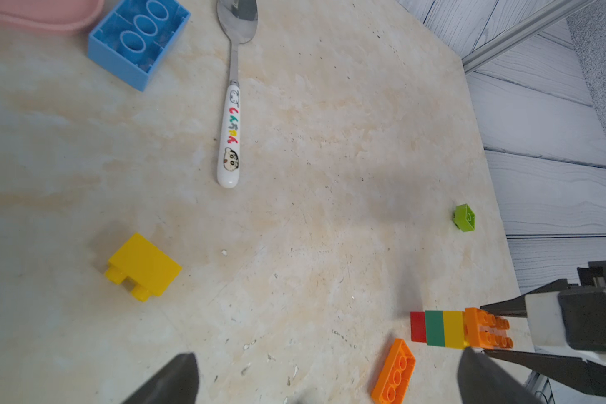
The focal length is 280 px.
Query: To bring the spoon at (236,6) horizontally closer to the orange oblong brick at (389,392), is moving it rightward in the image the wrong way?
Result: no
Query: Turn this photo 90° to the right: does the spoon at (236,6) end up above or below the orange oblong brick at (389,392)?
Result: above
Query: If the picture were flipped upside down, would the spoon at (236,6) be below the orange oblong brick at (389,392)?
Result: yes
